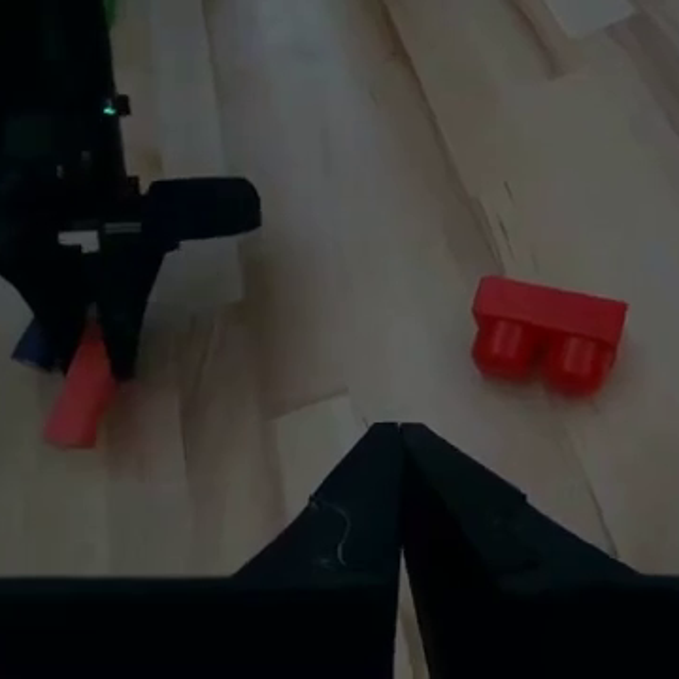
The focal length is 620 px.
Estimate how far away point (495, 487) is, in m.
0.079
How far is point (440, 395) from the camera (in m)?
0.298
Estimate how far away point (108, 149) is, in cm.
30.0
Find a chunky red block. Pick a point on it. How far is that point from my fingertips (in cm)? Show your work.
Where the fingertips would meet: at (402, 446), depth ≈ 10.9 cm
Chunky red block: at (549, 331), depth ≈ 26.5 cm
Forward = object depth − fingertip depth = 26.5 − 10.9 = 15.6 cm
Right of the fingertips ≈ 7.9 cm
Down from the fingertips ≈ -2.3 cm
Distance = √(forward² + right² + down²) = √(15.6² + 7.9² + (-2.3)²) = 17.6 cm
